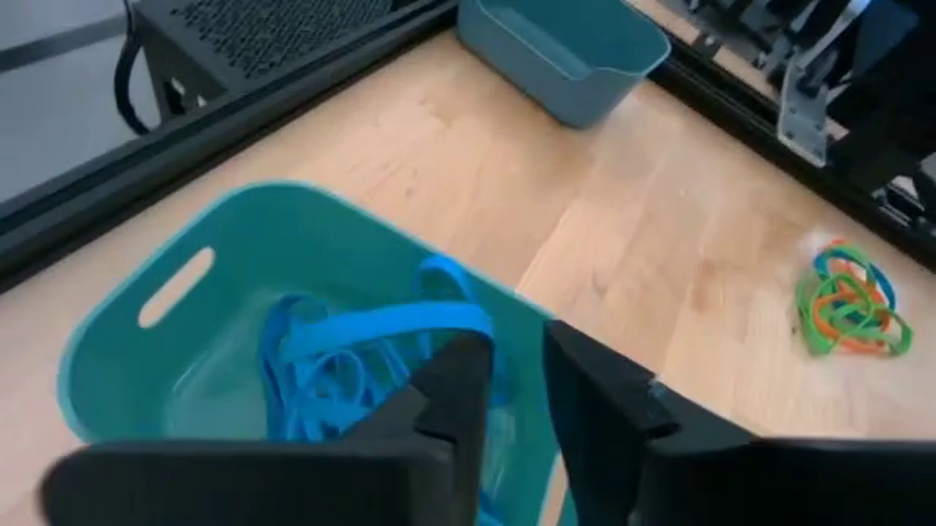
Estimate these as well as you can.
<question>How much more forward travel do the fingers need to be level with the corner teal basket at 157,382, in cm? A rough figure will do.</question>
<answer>About 4 cm.</answer>
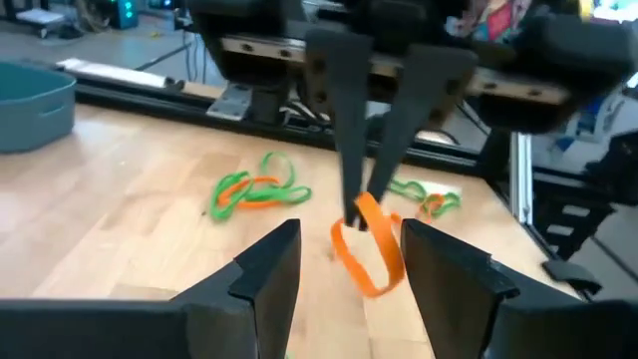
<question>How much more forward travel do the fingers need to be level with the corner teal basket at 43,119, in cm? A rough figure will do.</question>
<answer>About 24 cm.</answer>
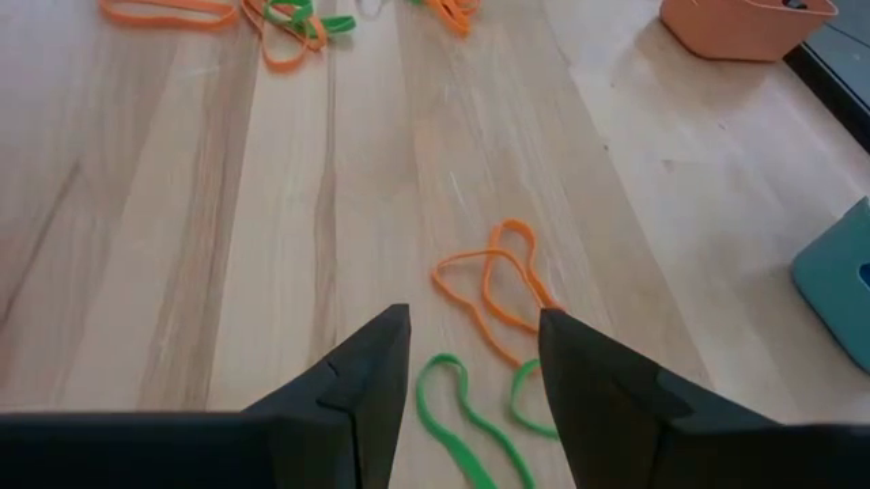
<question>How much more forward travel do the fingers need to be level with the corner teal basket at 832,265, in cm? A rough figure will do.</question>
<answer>About 14 cm.</answer>
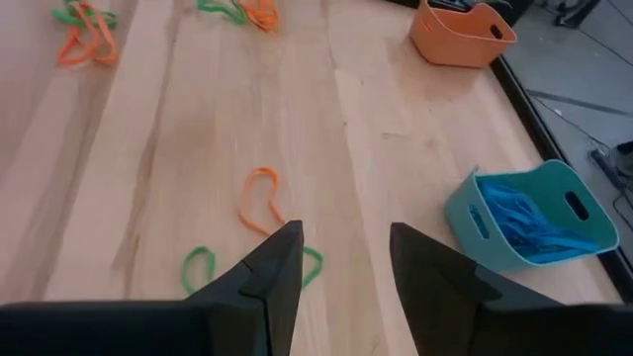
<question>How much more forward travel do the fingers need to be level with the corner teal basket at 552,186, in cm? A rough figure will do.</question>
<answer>About 24 cm.</answer>
